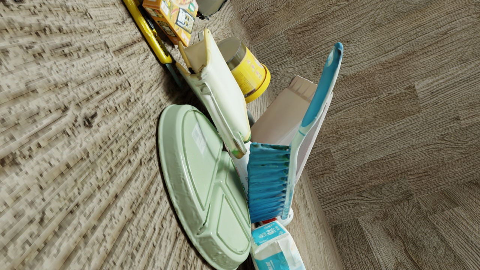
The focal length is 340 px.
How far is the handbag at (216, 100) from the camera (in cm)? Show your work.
Edge pixels: (180, 42), (240, 158)
True span ≈ 19.8 cm
Span in pixels = sqrt((240 - 180)^2 + (158 - 42)^2) = 131 px
Distance from the camera = focal length * true span / span in pixels = 340 * 19.8 / 131 = 51.4 cm
